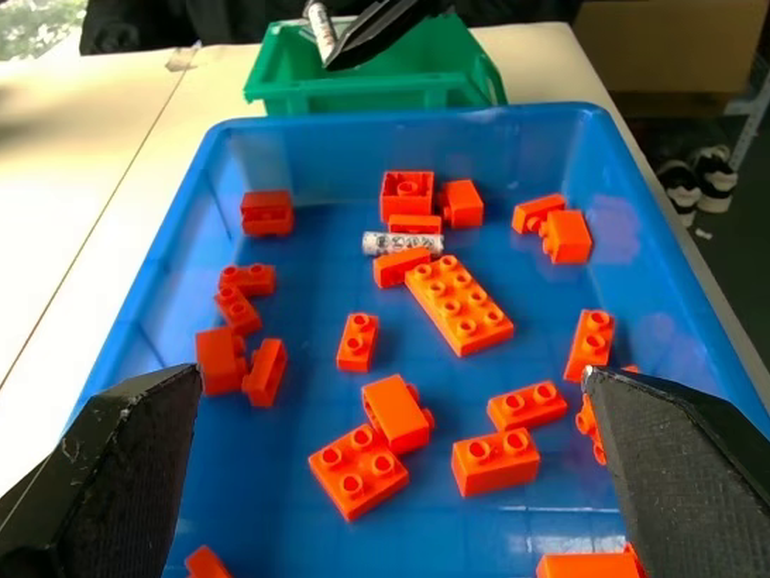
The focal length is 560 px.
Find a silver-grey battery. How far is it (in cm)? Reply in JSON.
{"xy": [377, 243], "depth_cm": 31.1}
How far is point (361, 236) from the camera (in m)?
0.335
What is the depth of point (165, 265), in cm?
24.8
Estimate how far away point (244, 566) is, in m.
0.206
